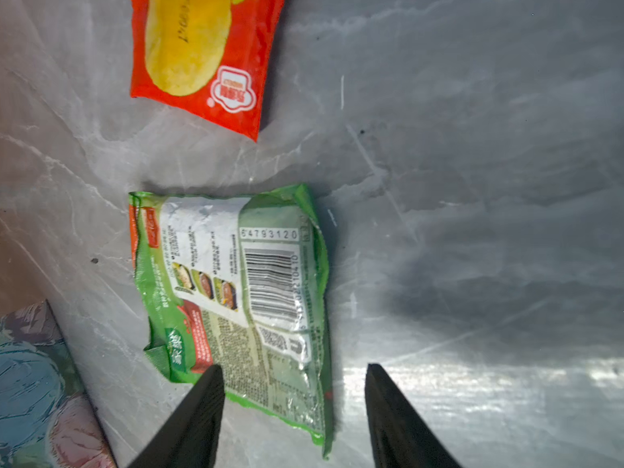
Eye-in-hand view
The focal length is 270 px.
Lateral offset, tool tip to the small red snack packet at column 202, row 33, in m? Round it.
left: 0.04
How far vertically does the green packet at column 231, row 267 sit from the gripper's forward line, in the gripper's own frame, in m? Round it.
up: 0.01
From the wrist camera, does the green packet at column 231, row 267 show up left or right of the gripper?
left
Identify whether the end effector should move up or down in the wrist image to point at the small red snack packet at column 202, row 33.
up
